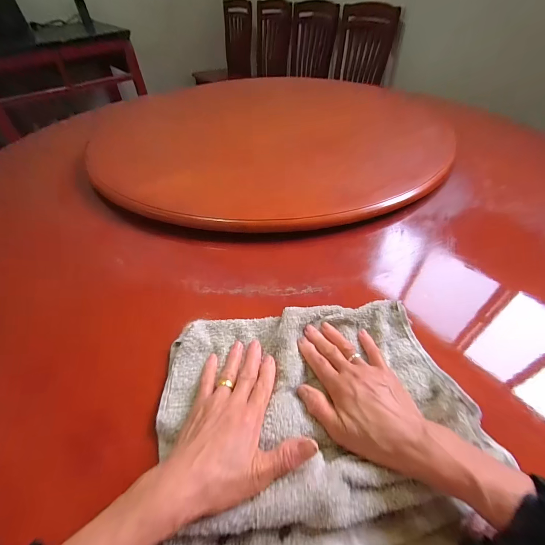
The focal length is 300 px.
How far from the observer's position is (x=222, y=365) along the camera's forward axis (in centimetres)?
35.4

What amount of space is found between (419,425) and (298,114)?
971mm

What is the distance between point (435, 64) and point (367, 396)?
199.1 centimetres

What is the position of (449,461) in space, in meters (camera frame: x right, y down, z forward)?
(0.140, 0.149, 0.233)

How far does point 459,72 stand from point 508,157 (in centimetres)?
121.4

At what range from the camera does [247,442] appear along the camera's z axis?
0.873 ft

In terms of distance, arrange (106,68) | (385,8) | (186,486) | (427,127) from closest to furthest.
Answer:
(186,486), (427,127), (385,8), (106,68)

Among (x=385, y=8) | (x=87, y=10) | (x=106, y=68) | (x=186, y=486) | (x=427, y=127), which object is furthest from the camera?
(x=106, y=68)

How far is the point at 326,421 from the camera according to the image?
29.0 centimetres

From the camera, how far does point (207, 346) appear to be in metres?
0.370

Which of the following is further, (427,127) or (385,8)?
(385,8)

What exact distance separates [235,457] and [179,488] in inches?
1.93

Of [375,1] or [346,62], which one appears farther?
[346,62]

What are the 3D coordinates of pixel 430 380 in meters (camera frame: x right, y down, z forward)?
(0.174, 0.119, 0.325)

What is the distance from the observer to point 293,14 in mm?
2089

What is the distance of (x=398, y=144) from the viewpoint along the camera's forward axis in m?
0.743

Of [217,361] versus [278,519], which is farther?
[217,361]

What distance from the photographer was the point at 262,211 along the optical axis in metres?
0.547

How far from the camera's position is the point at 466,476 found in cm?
22.3

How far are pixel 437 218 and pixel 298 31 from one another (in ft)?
7.429

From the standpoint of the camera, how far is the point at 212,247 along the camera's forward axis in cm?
58.4

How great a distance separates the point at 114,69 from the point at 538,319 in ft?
10.927

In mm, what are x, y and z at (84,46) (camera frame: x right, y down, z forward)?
(-1079, -1294, 1692)
